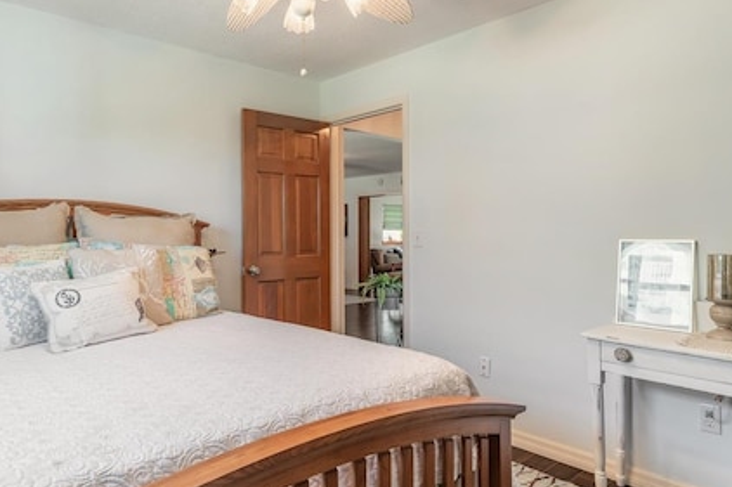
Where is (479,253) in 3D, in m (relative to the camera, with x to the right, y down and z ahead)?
(0.67, 0.06, 3.02)

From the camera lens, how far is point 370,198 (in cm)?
1016

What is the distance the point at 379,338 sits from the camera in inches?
225

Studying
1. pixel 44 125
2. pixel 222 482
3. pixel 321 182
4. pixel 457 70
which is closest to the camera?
pixel 222 482

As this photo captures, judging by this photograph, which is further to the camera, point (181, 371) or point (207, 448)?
point (181, 371)

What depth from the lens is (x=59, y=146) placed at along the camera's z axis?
2615mm

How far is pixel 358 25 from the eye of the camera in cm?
288

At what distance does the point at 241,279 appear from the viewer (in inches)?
134

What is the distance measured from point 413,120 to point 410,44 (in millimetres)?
488

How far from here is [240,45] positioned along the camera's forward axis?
3.13m

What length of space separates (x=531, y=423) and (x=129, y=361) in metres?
2.19

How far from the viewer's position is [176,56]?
3097mm

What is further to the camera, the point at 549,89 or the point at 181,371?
the point at 549,89

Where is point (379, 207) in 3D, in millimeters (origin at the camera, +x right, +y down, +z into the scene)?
(241, -783, 10439)

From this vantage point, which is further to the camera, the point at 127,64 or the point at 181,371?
the point at 127,64

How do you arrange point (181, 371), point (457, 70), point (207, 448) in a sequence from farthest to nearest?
1. point (457, 70)
2. point (181, 371)
3. point (207, 448)

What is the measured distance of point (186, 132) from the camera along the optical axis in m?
3.19

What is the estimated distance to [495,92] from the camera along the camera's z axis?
292 cm

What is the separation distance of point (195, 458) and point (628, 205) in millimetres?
2241

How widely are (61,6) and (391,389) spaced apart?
2.60 m

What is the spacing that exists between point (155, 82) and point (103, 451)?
8.64ft

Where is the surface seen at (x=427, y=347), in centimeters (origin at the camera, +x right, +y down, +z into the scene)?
(39, 68, 329)

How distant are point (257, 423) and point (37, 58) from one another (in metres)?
2.50
